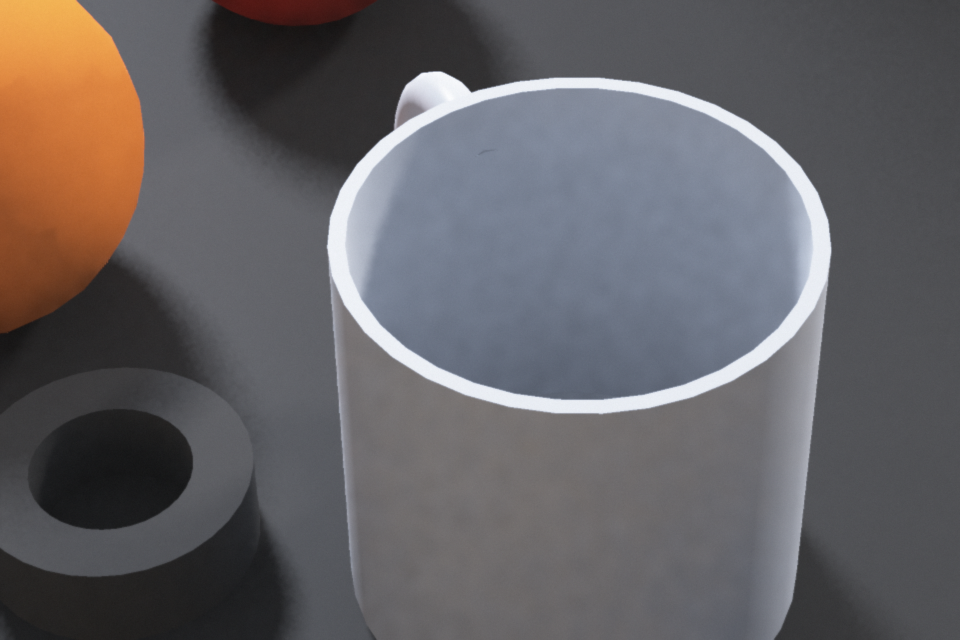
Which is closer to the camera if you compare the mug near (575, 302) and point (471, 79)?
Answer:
It looks like the mug near (575, 302) is nearer.
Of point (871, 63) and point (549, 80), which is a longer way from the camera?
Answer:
Looks like point (871, 63).
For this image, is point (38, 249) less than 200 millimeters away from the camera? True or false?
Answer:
false
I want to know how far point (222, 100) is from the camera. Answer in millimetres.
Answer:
It's 613 millimeters away.
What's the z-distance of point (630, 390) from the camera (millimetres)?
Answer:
About 533 millimeters from the camera.
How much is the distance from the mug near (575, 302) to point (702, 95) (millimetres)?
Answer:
The distance is about 112 millimeters.
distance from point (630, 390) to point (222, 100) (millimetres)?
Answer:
139 millimeters or so.
